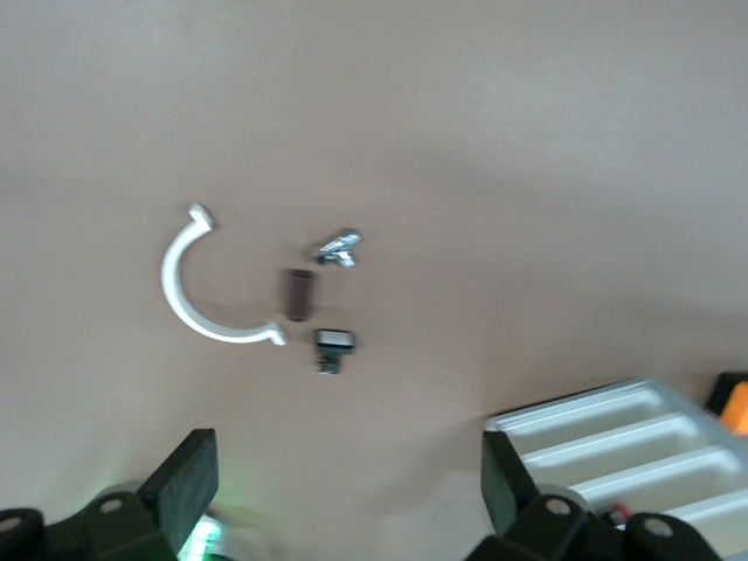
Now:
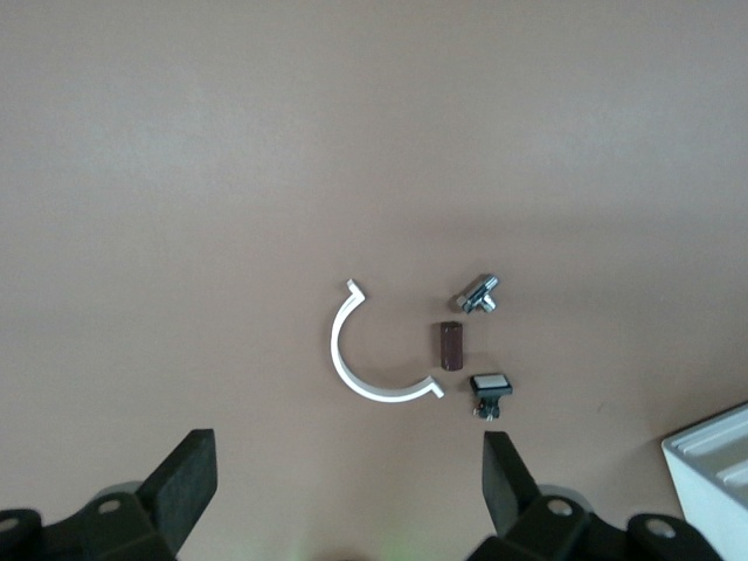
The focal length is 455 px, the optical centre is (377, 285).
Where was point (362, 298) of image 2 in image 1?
[208, 227]
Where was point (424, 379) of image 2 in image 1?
[265, 324]
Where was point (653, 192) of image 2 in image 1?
[536, 181]
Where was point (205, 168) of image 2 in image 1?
[22, 27]
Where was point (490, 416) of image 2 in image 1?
[330, 371]
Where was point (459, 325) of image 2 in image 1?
[312, 276]
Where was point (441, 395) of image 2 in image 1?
[280, 343]
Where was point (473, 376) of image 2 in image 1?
[319, 330]
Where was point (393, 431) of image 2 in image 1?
[227, 370]
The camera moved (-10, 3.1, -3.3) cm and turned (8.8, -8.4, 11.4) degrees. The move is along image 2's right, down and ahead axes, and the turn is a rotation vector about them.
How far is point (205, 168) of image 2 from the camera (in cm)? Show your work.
Match in image 1: (22, 27)
Lens distortion: small
Corrected for the turn = (22, 27) rotated by (-8.8, 8.4, -11.4) degrees = (105, 188)
Parallax in x = 105 - 205 = -100 px
Pixels from centre = 105 - 377 = -272 px
Depth = (focal length · move right - pixels from centre · move ahead) / parallax = (455 · (-10) - (-272) · (-3.3)) / (-100) = (-4550 - 897.6) / (-100) = -5447.6 / (-100) = 54.5 cm
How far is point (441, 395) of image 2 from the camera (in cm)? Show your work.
Match in image 1: (280, 343)
Lens distortion: small
Corrected for the turn = (280, 343) rotated by (-8.8, 8.4, -11.4) degrees = (366, 426)
Parallax in x = 366 - 441 = -75 px
Pixels from centre = 366 - 377 = -11 px
Depth = (focal length · move right - pixels from centre · move ahead) / parallax = (455 · (-10) - (-11) · (-3.3)) / (-75) = (-4550 - 36.3) / (-75) = -4586.3 / (-75) = 61.2 cm
